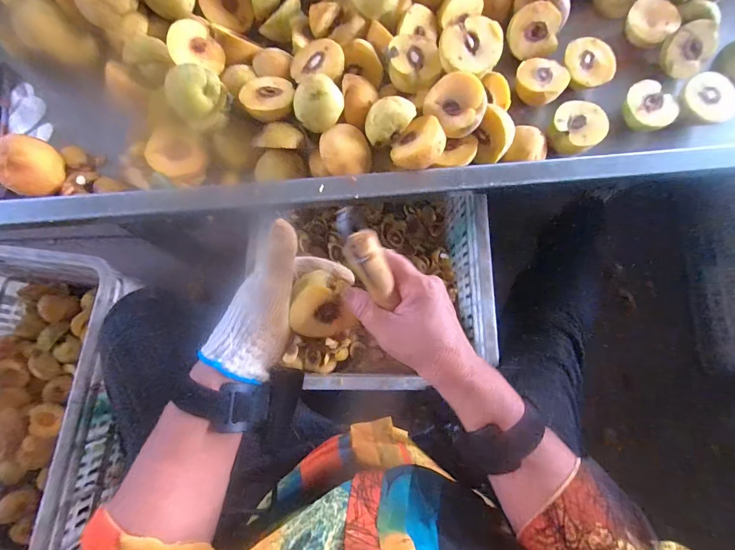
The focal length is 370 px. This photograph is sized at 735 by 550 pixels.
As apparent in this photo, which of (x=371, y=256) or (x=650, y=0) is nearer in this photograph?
(x=371, y=256)

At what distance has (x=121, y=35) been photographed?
40.9 cm

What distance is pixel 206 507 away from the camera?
27.3 centimetres

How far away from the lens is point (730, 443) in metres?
0.688

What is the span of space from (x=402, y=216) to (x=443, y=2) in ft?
1.195

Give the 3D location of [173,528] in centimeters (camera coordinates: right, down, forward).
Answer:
(-13.3, 17.4, 25.1)

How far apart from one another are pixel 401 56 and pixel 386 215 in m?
0.365

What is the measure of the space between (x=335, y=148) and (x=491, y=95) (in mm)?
194

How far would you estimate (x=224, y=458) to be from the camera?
0.281 meters

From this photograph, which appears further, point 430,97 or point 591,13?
point 591,13

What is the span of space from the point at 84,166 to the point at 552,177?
51.3cm

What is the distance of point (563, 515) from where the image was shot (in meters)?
0.247

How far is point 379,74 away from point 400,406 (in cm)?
40.7

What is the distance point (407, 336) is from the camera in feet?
0.892

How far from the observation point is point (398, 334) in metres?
0.273

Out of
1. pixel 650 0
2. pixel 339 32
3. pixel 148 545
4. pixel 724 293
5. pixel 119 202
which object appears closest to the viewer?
pixel 148 545

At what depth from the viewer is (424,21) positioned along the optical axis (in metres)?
0.429

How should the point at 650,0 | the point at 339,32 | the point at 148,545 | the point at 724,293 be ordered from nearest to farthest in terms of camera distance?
the point at 148,545 → the point at 339,32 → the point at 650,0 → the point at 724,293

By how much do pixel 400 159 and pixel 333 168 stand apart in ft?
0.227

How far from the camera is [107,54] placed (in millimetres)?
429

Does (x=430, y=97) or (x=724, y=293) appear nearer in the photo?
(x=430, y=97)

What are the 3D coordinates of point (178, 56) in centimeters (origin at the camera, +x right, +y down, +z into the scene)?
(-19.8, -23.0, 38.5)

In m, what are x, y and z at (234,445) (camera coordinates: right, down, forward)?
(-0.105, 0.134, 0.289)
